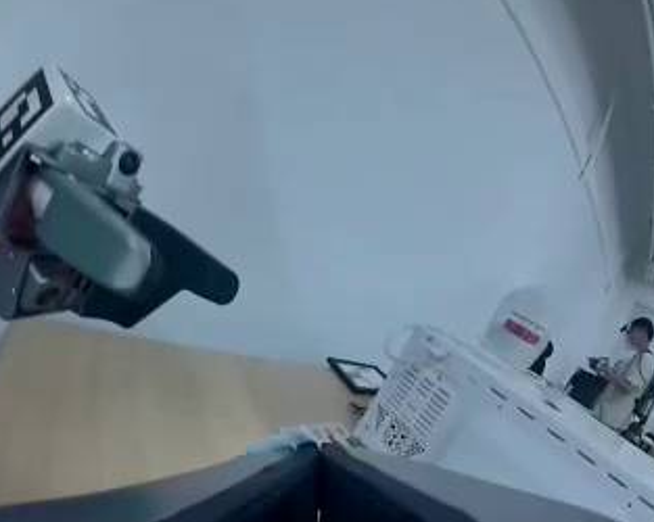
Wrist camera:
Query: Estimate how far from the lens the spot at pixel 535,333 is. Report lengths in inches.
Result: Approximately 56.6 inches.
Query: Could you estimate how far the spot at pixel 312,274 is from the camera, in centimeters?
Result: Its depth is about 88.6 centimeters.
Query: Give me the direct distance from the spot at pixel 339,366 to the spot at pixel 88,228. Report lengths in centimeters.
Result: About 82.6 centimeters, straight-line.
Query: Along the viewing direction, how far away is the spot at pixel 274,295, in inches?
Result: Depth: 33.0 inches.
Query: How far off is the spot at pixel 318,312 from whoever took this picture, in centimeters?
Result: Looks like 94.1 centimeters.
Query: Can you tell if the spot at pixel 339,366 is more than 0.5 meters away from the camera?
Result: Yes
